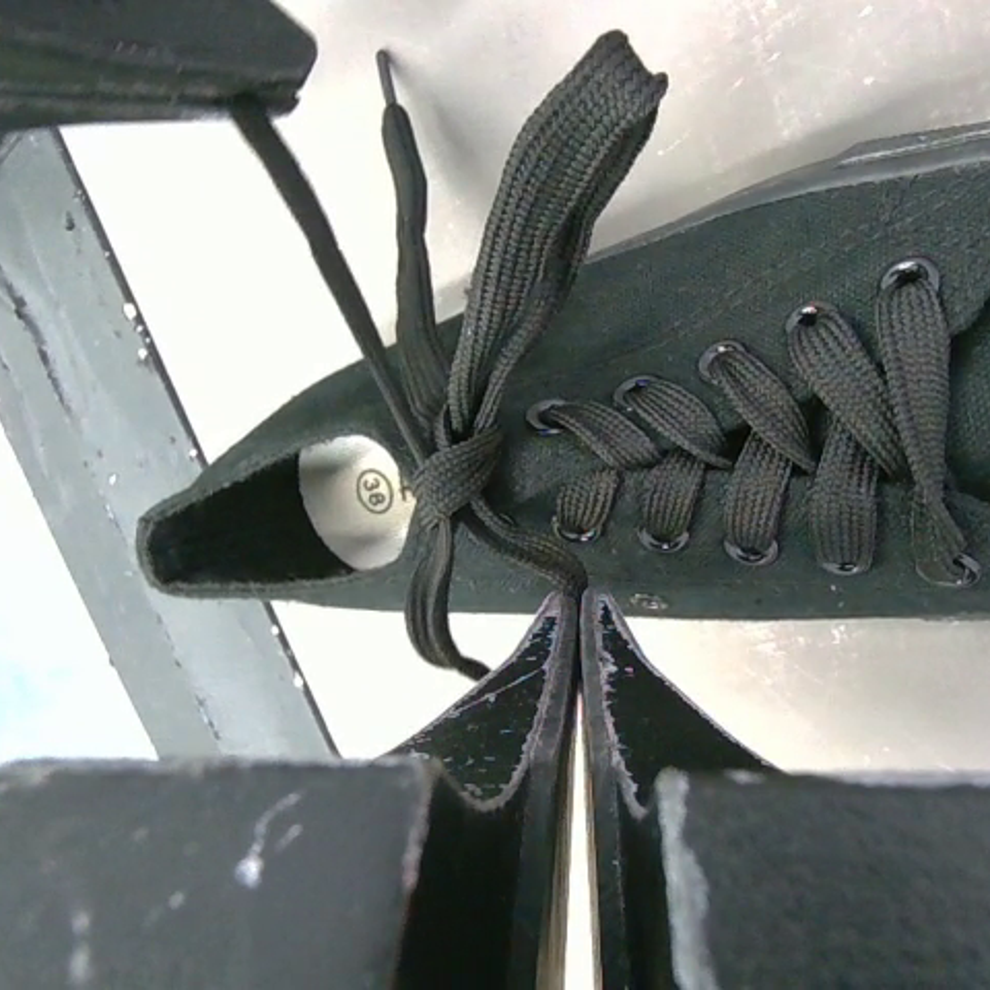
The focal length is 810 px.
Query: After giving the photo a quarter turn to the right, is the gripper below or above the shoe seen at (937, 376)?
Result: above
Query: If the gripper moved sideways into the shoe, which side of the gripper, left or right, would lead into the contact, as the camera sees it?
Result: right
